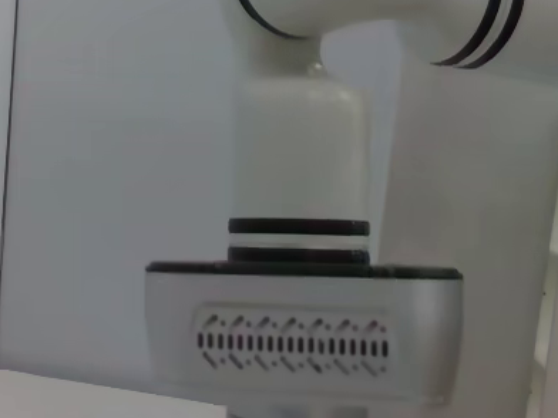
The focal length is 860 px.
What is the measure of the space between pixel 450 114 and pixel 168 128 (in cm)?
108.2

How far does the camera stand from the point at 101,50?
848 mm

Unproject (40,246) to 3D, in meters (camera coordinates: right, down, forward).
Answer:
(-0.242, 0.039, 0.867)

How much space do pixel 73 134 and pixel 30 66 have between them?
0.081 metres

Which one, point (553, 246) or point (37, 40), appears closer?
point (37, 40)

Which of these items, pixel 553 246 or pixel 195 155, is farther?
pixel 553 246

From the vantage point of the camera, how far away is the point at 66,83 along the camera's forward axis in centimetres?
85.2

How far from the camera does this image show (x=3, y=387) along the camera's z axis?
2.712 feet

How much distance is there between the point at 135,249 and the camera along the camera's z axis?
0.862 m

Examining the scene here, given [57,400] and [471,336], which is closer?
[57,400]

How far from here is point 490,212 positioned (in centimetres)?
181.7

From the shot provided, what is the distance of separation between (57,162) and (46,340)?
0.603 feet

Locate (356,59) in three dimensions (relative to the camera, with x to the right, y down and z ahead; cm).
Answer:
(7.3, -14.4, 83.7)

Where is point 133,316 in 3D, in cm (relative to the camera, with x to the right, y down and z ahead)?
(-14.7, 10.9, 86.8)

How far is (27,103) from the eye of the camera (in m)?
0.855

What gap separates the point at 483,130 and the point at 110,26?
113.7cm

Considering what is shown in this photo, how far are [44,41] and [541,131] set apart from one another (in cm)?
123.3

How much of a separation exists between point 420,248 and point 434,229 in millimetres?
48

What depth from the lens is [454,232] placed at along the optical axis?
1.823 metres

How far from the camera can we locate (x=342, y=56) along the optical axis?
2.748ft

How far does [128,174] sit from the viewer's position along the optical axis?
856mm
